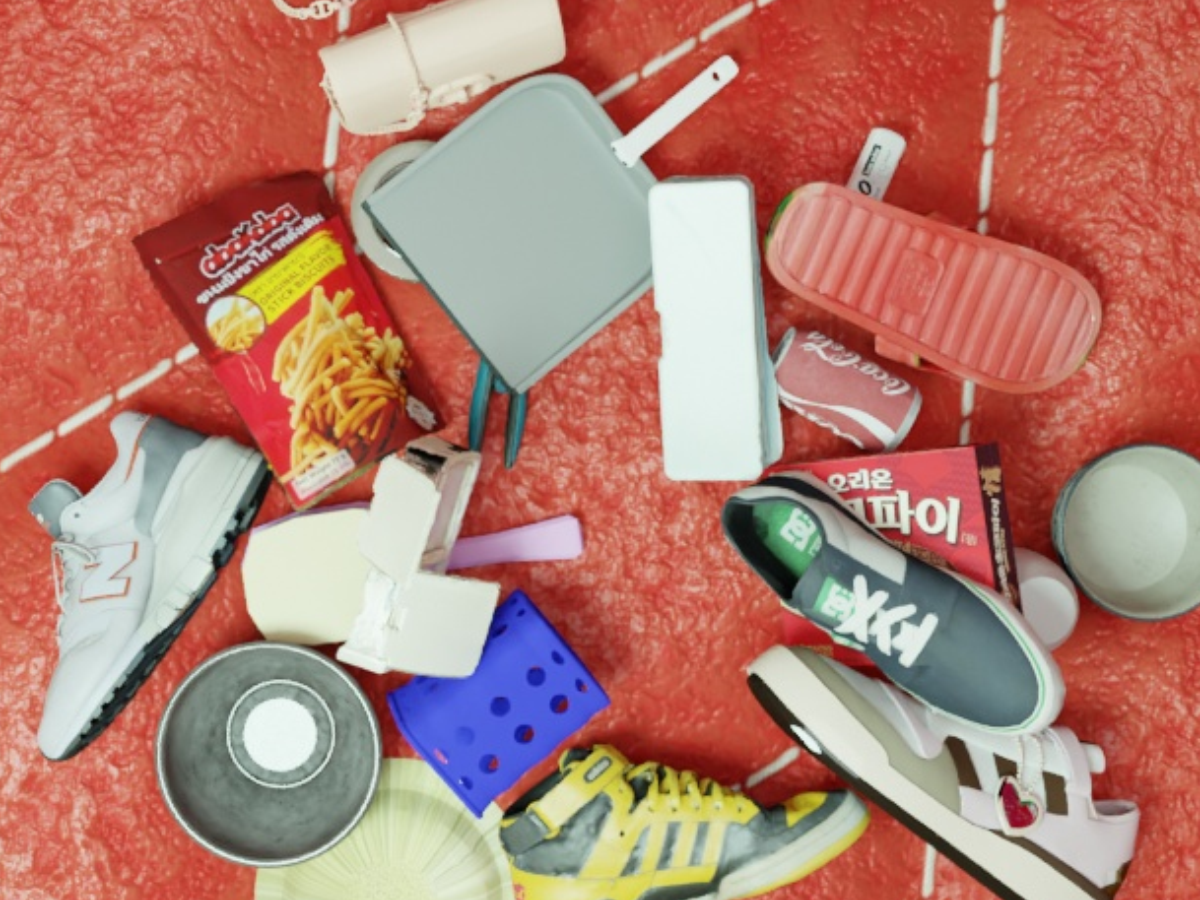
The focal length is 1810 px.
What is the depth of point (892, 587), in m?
1.067
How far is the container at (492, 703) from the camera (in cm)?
117.4
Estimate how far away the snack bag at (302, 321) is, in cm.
119.3
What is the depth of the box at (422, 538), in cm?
108.2
